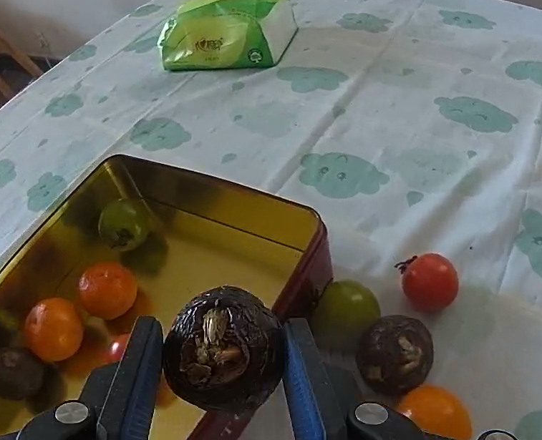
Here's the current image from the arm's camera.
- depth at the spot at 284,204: 23.8cm
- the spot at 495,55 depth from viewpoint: 37.8cm
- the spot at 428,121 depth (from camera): 33.3cm
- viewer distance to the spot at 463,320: 22.3cm
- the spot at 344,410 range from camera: 8.2cm
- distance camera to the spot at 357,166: 31.6cm
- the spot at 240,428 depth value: 20.3cm
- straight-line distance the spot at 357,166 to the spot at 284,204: 10.1cm
